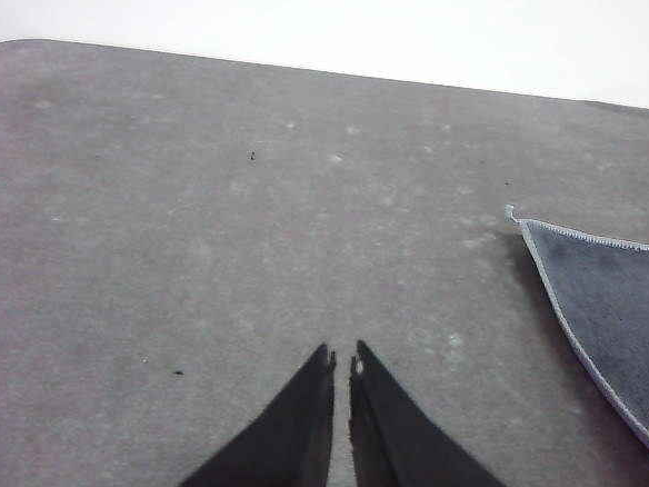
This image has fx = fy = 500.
farther item, the spot at pixel (245,238) vs the spot at pixel (359,207) = the spot at pixel (359,207)
the spot at pixel (563,401) depth estimate = 263 millimeters
camera proximity the spot at pixel (211,18) vs the spot at pixel (623,398) = the spot at pixel (623,398)
distance camera to the spot at pixel (617,378) = 278 millimeters
